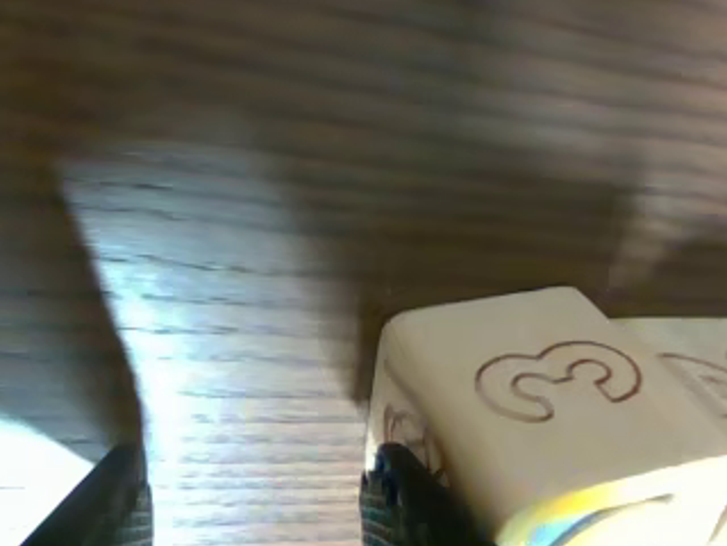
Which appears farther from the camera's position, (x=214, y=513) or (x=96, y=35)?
(x=214, y=513)

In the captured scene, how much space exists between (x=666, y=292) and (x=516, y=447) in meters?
0.05

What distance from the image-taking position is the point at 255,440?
101mm

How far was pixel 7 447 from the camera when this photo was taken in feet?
0.28

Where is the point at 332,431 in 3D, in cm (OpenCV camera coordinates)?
(-0.5, 2.2, 10.6)

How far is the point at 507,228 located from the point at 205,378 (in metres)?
0.04

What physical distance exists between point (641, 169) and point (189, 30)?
0.06 m

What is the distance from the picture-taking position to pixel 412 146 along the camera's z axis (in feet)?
0.27

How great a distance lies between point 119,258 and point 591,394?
0.06 metres

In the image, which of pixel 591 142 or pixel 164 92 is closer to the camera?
pixel 164 92

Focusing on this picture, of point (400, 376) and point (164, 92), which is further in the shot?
point (400, 376)

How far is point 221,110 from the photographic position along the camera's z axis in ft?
0.24

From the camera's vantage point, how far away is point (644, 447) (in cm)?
8.4

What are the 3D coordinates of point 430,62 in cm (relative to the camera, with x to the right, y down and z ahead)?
(0.7, -2.2, 7.8)

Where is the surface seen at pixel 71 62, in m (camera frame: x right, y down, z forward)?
(-0.027, -0.019, 0.064)

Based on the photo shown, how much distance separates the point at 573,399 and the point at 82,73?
0.06 metres

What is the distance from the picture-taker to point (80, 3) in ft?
0.20

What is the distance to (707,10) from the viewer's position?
88mm

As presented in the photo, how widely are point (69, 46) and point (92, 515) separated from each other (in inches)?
1.77

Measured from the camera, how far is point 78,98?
2.59 inches

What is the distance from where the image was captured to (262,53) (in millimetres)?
70
